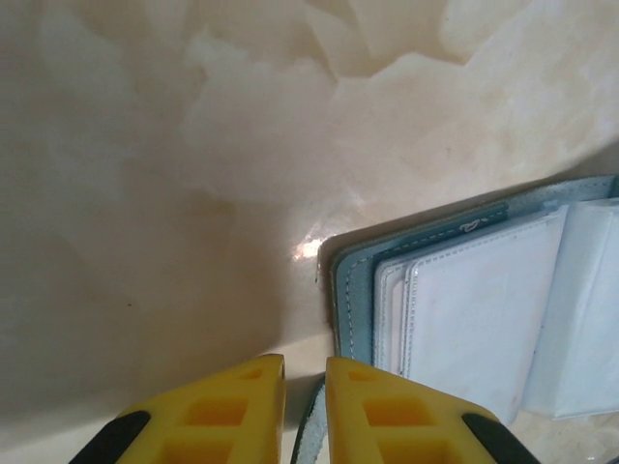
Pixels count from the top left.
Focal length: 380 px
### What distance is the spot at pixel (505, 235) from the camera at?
Roughly 10.6 centimeters.

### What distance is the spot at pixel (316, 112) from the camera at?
Roughly 8.0 centimeters.

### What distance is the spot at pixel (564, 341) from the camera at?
Roughly 13.8 centimeters.

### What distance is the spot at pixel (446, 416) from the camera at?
Roughly 6.2 centimeters.

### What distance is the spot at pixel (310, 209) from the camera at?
Roughly 8.8 centimeters.

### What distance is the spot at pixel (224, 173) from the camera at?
Roughly 7.7 centimeters.

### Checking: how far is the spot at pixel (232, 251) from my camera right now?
Roughly 8.5 centimeters.

